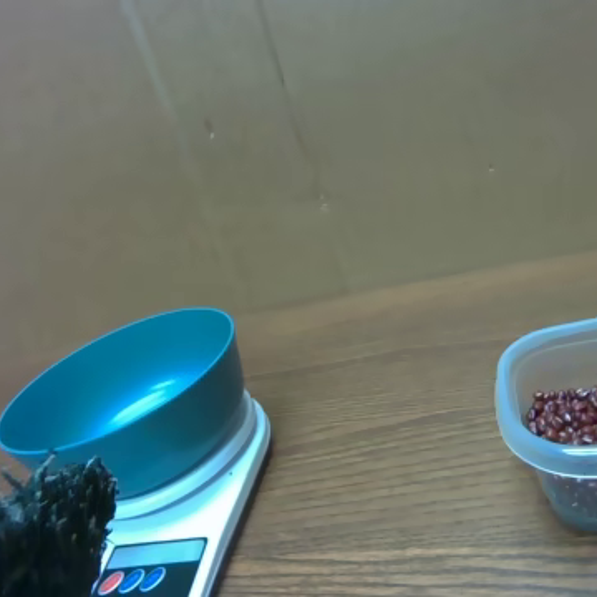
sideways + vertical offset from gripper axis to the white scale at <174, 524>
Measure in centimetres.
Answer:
13.1 cm to the left; 20.4 cm down
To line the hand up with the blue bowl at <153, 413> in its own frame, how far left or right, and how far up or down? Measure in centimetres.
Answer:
13.5 cm to the left; 12.4 cm down
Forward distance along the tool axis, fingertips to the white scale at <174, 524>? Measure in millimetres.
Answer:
178 mm
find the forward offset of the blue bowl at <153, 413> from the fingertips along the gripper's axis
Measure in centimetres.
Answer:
18.7 cm
